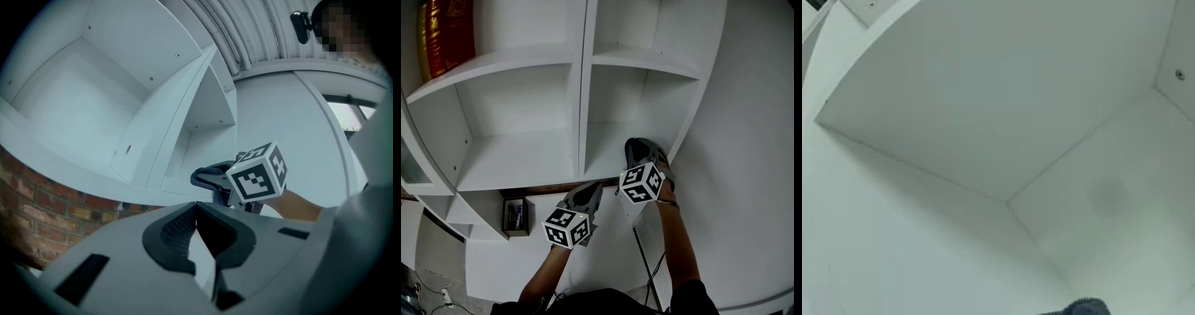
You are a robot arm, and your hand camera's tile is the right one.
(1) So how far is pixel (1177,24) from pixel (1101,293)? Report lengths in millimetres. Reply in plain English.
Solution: That's roughly 334 mm.
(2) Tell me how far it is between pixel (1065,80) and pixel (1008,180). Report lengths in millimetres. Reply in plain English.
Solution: Close to 136 mm.
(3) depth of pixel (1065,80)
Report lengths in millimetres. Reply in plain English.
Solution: 199 mm or so.
